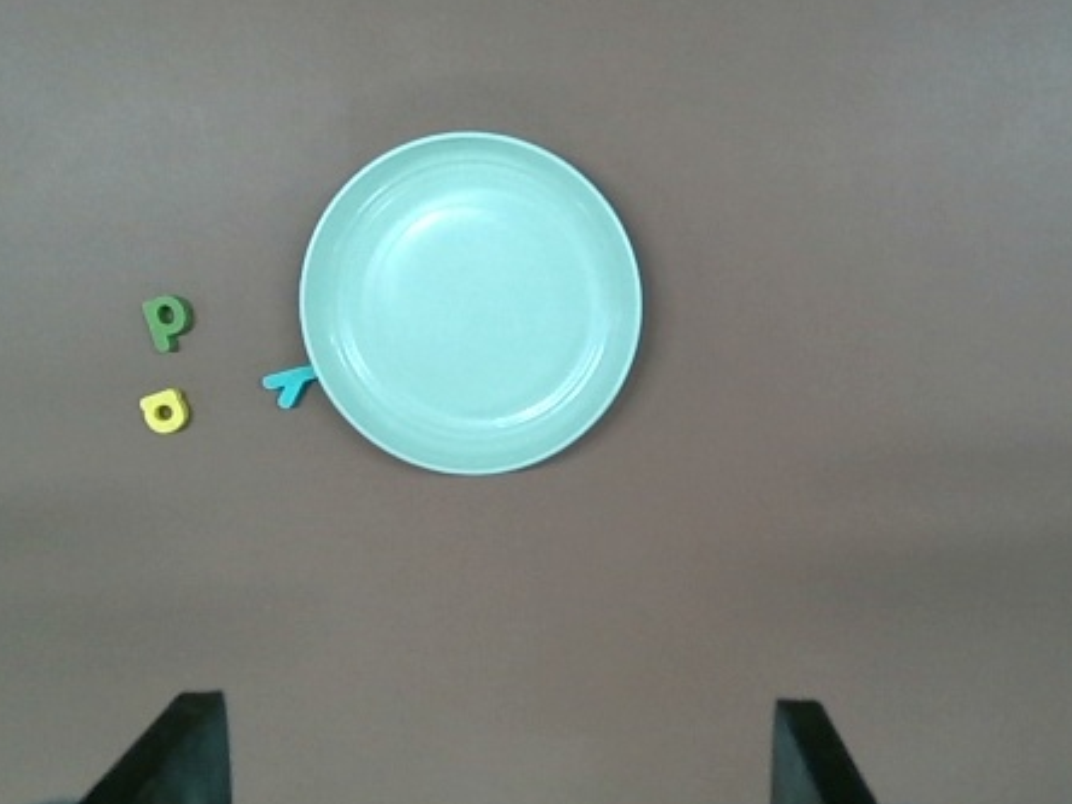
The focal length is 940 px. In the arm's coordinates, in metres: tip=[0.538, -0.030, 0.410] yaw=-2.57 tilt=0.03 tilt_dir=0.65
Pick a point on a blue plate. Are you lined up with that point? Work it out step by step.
Blue plate: at (472, 278)
Going straight down, the gripper lands at: (563, 401)
Gap right in the image: about -0.054 m
Gap up in the image: about 0.074 m
Image right, in the arm's axes = (cos(yaw), sin(yaw)) = (cos(-2.57), sin(-2.57)) = (-0.841, -0.541)
Image up, in the arm's axes = (-sin(yaw), cos(yaw)) = (0.541, -0.841)
Move = gap right * image right + gap up * image up = -0.054 * (-0.841, -0.541) + 0.074 * (0.541, -0.841) = (0.085, -0.033) m
Target = tip + move = (0.538, -0.030) + (0.085, -0.033) = (0.623, -0.063) m
Length of the move = sqrt(0.085^2 + (-0.033)^2) = 0.091 m
Lined up (within 0.02 m)? 0.091 >= 0.02, so no
